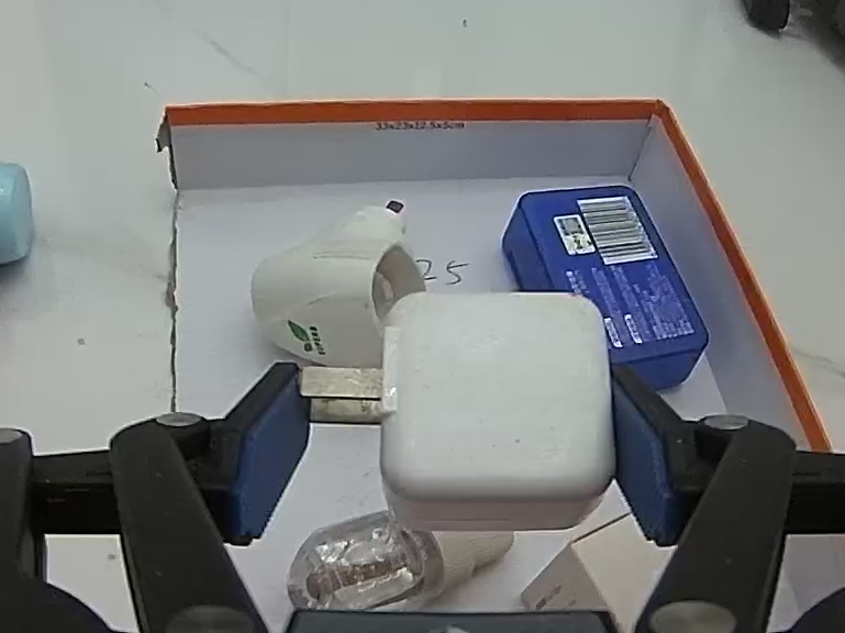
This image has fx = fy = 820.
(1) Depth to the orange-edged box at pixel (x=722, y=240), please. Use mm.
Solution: Roughly 333 millimeters.
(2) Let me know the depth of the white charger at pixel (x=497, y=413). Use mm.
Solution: Roughly 128 millimeters.
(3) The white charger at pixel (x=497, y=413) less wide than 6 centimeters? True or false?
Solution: True.
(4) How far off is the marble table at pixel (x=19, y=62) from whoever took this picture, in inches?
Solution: Roughly 15.9 inches.
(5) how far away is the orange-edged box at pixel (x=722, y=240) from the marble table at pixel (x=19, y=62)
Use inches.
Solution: Roughly 14.6 inches.
